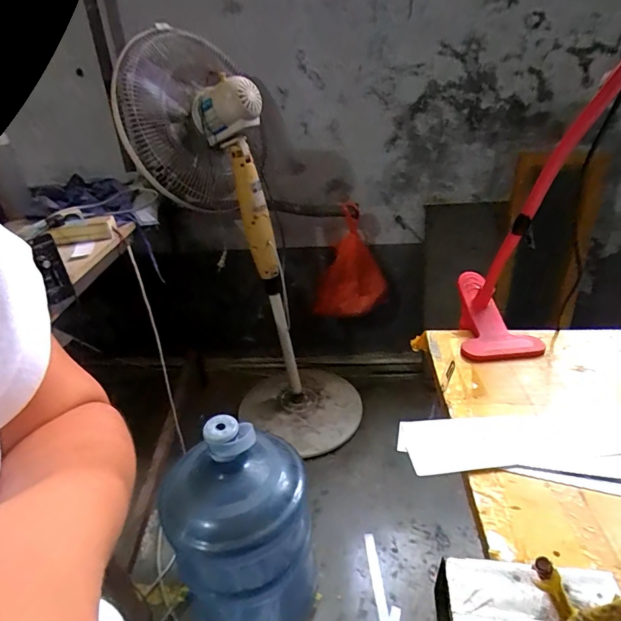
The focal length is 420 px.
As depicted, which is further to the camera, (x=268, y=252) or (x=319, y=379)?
(x=319, y=379)

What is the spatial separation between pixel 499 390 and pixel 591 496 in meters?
0.10

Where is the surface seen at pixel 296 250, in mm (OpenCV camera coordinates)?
(-46, -205, 1425)

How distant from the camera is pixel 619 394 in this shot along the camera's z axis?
332 millimetres

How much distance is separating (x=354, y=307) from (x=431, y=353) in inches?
41.38

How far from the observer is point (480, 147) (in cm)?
124.3

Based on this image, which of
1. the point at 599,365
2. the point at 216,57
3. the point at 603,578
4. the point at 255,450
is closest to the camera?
the point at 603,578

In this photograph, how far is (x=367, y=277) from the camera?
53.72 inches

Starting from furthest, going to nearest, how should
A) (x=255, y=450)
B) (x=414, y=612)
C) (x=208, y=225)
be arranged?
(x=208, y=225) > (x=414, y=612) > (x=255, y=450)

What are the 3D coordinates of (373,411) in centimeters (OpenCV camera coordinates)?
(20.4, 32.6, 136.0)

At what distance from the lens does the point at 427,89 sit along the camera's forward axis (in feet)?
4.15

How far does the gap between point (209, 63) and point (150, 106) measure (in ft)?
0.67

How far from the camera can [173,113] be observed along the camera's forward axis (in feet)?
3.28

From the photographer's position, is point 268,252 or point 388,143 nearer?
point 268,252

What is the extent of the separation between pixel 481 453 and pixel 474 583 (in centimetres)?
8.9

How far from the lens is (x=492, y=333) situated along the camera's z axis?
15.87 inches

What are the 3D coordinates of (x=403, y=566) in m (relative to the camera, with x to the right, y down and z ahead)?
(0.203, 0.560, 0.919)

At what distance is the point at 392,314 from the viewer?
4.583 feet

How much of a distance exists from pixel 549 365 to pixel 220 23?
4.503 ft

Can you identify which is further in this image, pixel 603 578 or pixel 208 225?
pixel 208 225

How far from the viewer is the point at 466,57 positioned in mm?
1180

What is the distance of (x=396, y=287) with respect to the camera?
1378mm

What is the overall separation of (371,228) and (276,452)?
0.83m
